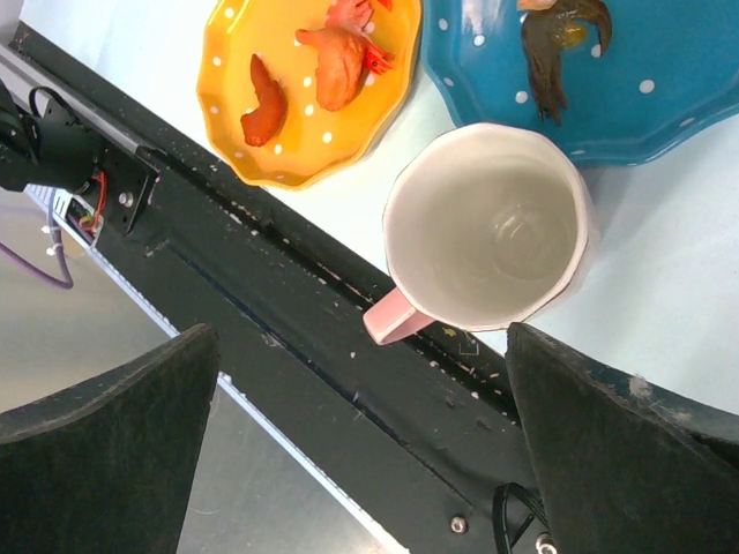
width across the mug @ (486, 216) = 8.2cm
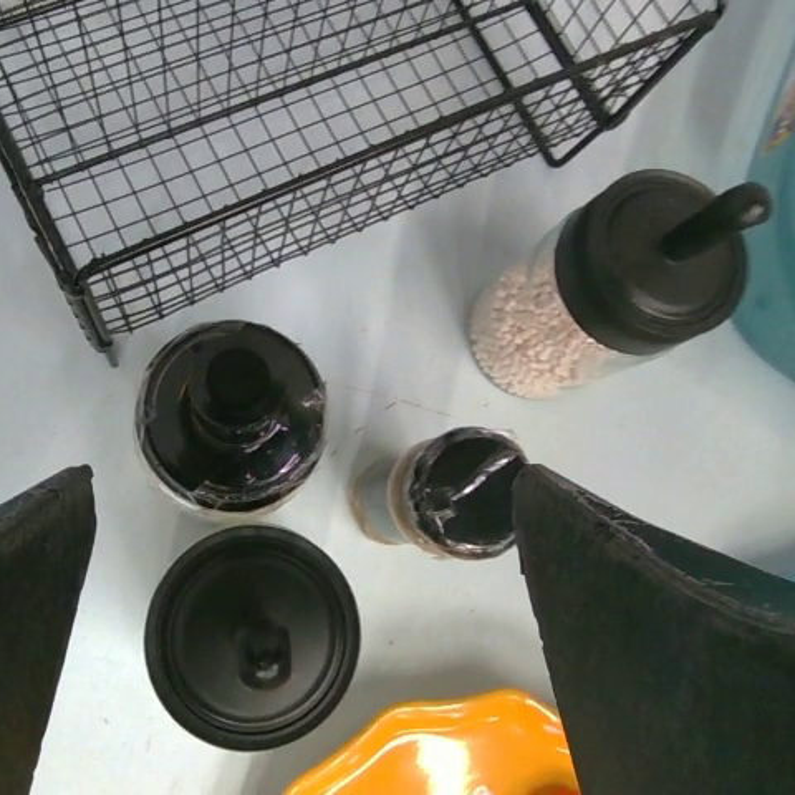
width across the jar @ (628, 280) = 5.8cm
